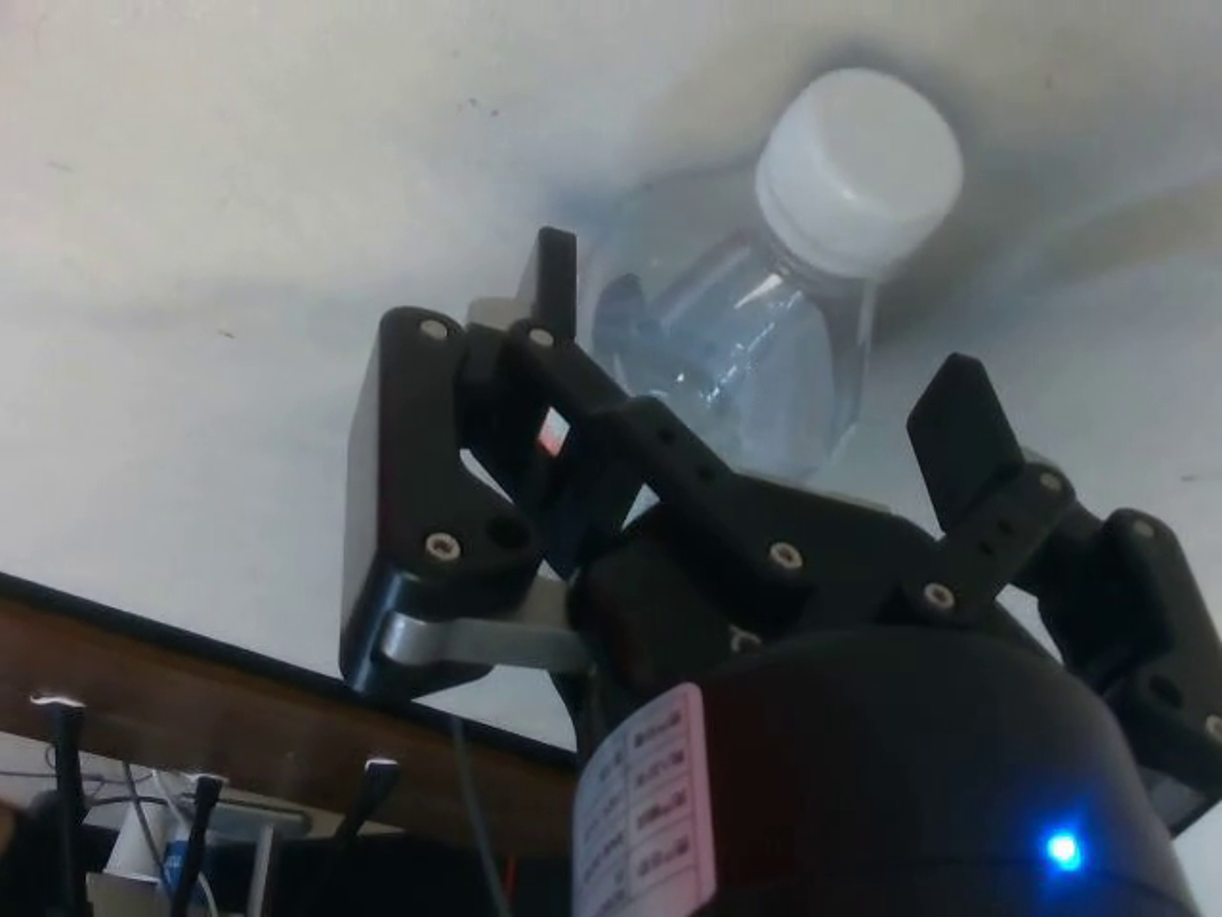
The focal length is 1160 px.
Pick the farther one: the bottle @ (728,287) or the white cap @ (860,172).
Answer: bottle
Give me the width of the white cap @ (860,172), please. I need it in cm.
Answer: 3.4
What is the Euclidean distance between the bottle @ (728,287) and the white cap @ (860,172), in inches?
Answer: 2.0
